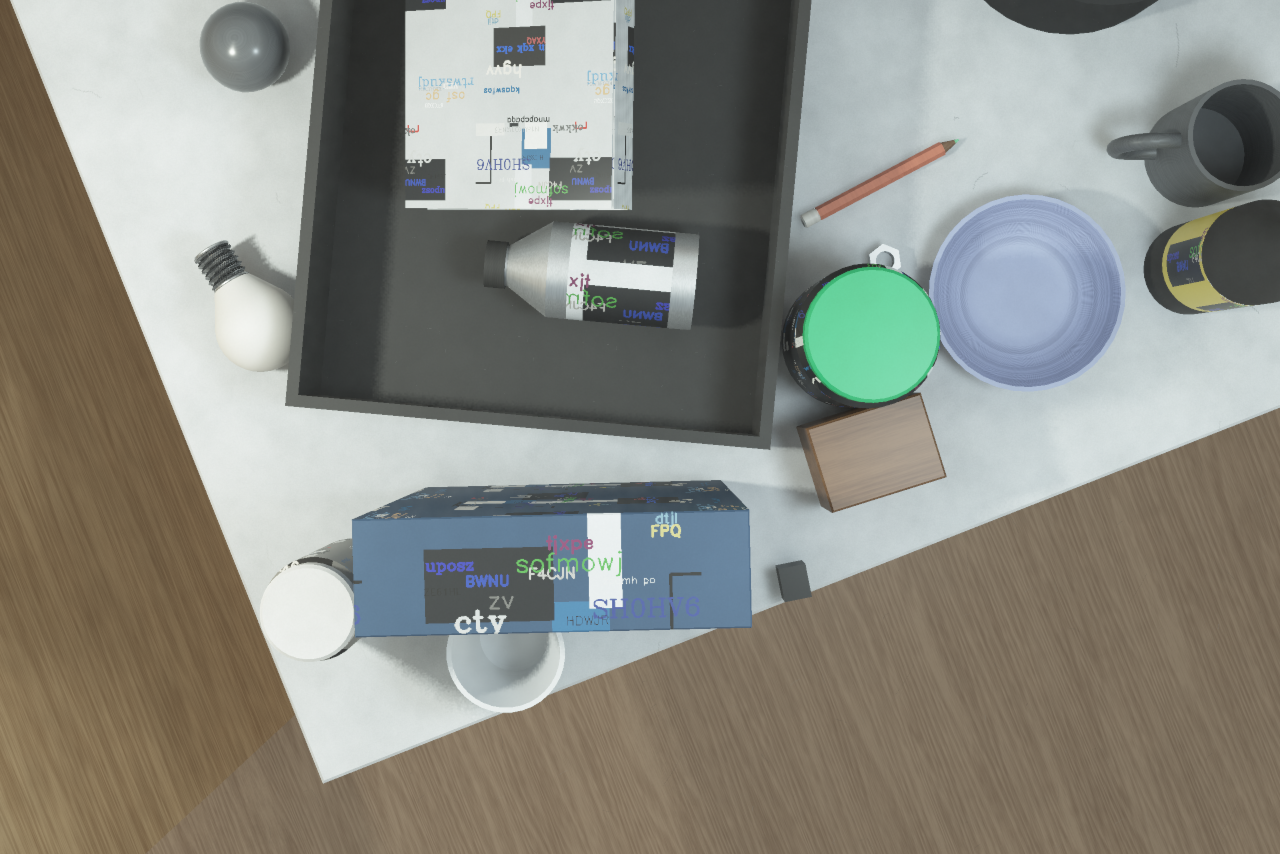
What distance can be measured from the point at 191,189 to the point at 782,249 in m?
0.39

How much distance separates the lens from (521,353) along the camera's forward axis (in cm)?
111.0

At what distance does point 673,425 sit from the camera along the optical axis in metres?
1.11

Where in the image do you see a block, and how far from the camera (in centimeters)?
[871,453], 104.6 centimeters

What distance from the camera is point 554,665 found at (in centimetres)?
105.8

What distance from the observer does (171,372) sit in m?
1.11

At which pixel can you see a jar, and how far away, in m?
[861, 337], 0.988 m

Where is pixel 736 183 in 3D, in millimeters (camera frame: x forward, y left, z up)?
(1108, -63, 160)

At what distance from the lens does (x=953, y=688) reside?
188.3 centimetres

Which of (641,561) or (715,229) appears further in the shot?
(715,229)

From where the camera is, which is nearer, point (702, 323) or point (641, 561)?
point (641, 561)

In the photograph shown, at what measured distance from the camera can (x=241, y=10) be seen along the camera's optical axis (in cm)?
105.9

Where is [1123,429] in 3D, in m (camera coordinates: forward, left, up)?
(1.114, -0.319, -0.002)

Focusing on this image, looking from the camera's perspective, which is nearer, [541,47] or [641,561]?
[641,561]

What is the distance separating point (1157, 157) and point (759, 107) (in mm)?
258

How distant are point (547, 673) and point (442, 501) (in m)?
0.17

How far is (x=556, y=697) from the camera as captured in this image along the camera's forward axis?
1.88 m

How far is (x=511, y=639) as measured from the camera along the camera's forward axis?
3.651ft

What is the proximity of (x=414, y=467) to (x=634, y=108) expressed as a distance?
277mm
